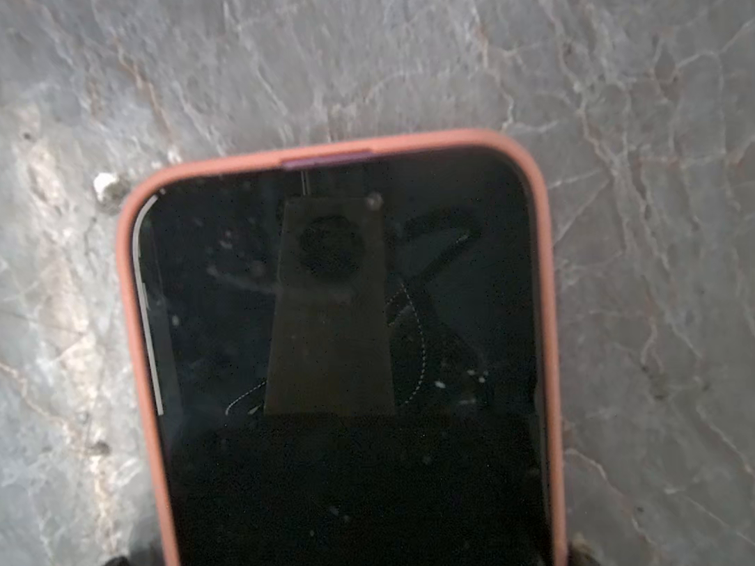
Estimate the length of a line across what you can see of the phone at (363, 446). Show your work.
Actual size ≈ 7.6 cm
Edges: (150, 457), (559, 436)
Apparent size = √((559 - 150)² + (457 - 436)²) = 410 px
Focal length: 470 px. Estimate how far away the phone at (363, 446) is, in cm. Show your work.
Depth = focal length × actual size / apparent size = 470 × 7.6 / 410 = 8.7 cm
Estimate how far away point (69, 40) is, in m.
0.085
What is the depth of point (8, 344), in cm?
9.1
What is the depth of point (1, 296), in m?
0.090
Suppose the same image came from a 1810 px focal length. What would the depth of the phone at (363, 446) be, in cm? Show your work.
Depth = focal length × actual size / apparent size = 1810 × 7.6 / 410 = 33.6 cm
